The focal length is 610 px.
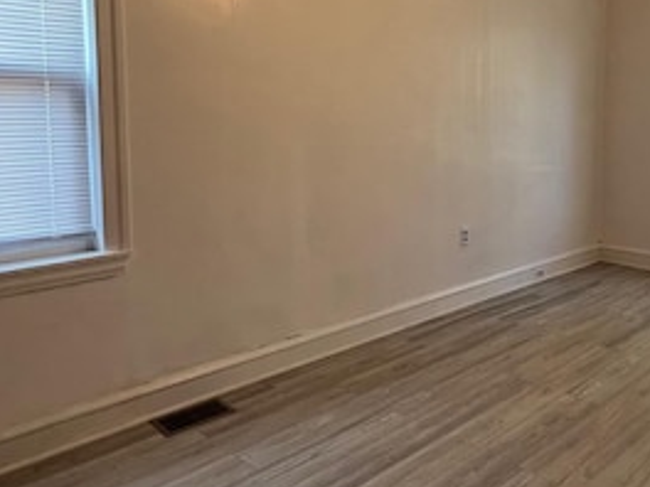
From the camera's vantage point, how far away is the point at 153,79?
2.81 meters

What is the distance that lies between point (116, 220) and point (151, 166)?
0.25 metres

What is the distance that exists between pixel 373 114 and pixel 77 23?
4.66ft

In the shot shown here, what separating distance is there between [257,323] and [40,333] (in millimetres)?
878

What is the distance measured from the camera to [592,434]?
2415mm

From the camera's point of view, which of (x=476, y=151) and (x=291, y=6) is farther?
(x=476, y=151)

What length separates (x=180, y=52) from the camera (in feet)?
9.30

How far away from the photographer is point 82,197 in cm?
284

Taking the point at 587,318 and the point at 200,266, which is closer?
the point at 200,266

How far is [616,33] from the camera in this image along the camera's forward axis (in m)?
4.48

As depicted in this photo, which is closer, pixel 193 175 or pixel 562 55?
pixel 193 175

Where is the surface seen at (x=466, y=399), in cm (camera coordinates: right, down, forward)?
(67, 70, 283)

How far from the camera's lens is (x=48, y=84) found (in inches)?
106

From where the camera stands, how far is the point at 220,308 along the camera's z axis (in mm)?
3166

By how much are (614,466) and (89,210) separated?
2.29 metres

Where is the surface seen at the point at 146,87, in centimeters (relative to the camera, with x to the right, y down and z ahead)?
(-68, -67, 280)

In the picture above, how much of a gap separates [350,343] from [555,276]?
1.92 meters

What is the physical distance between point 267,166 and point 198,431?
1.19 metres

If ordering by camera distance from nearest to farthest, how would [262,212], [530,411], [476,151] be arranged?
[530,411]
[262,212]
[476,151]

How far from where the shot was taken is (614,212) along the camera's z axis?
15.8ft

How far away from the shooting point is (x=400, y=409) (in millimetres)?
2832

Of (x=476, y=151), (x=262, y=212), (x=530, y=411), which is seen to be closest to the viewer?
(x=530, y=411)

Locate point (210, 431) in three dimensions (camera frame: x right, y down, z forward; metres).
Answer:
(-0.39, 0.74, 2.88)
